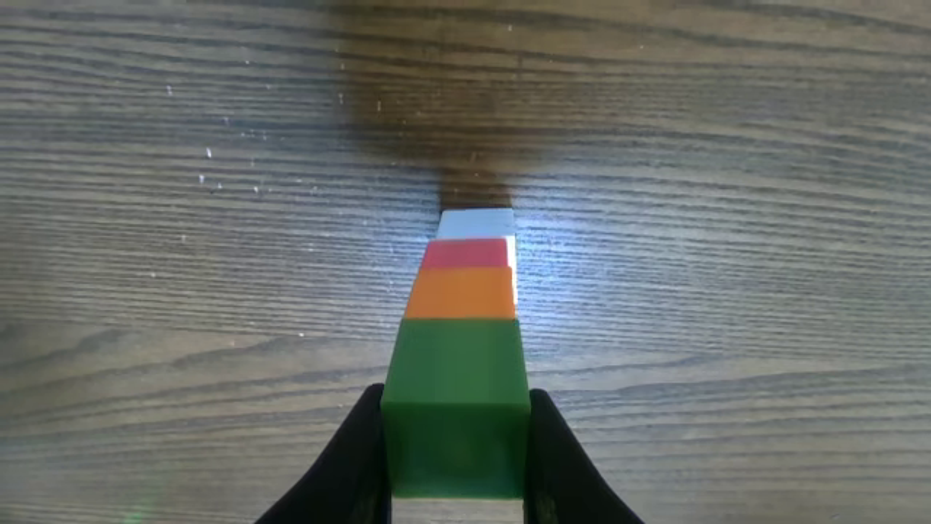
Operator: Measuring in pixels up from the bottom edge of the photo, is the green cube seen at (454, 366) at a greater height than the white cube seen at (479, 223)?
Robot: No.
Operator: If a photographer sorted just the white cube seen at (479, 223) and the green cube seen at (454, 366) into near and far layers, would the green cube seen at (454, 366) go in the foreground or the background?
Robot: The foreground.
